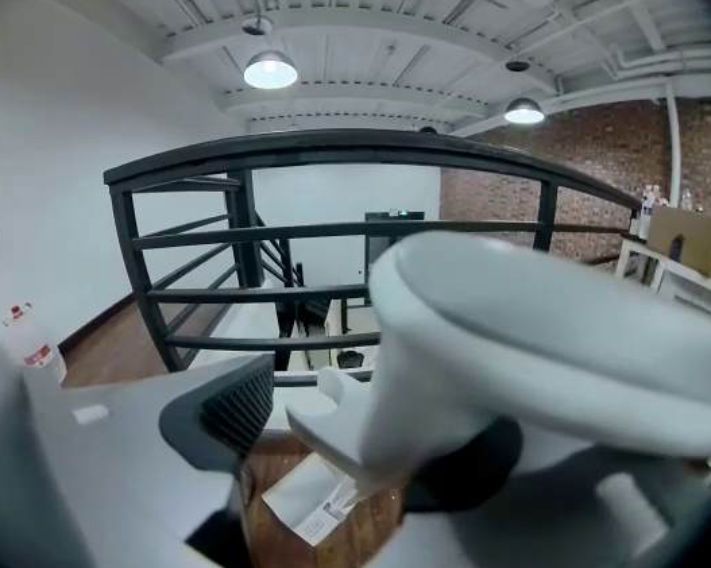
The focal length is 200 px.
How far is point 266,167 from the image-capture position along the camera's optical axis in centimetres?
40.9

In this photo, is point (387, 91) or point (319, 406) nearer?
point (319, 406)

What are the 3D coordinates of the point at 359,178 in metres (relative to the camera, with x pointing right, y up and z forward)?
(0.160, 2.981, 5.348)

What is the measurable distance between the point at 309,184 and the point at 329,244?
1.882 m

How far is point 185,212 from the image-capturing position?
220.7 centimetres

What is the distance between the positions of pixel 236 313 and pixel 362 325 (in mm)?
5084

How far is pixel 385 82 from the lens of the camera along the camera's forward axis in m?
2.853

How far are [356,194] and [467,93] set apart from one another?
3.777 metres

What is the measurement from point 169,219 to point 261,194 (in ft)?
11.669

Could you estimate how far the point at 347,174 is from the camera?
17.169 feet

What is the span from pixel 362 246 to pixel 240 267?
203.23 inches

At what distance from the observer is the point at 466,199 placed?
498.4 cm

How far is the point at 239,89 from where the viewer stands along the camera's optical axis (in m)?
2.463

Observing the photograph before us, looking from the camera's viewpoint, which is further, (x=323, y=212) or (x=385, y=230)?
(x=323, y=212)

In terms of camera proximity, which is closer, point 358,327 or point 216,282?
point 216,282

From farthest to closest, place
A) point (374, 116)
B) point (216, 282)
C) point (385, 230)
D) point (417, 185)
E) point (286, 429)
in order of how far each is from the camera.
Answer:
1. point (417, 185)
2. point (374, 116)
3. point (216, 282)
4. point (286, 429)
5. point (385, 230)

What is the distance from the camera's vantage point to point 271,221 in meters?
5.370

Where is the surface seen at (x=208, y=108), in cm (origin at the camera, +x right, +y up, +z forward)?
(-244.6, 293.1, 216.2)

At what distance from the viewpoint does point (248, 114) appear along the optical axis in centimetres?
363.1

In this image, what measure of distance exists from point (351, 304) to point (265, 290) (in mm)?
6610

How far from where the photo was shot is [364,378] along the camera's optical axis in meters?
0.765

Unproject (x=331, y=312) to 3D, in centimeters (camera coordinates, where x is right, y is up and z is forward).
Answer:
(-45.8, -54.5, 388.4)

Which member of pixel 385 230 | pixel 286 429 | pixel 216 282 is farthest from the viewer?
pixel 216 282
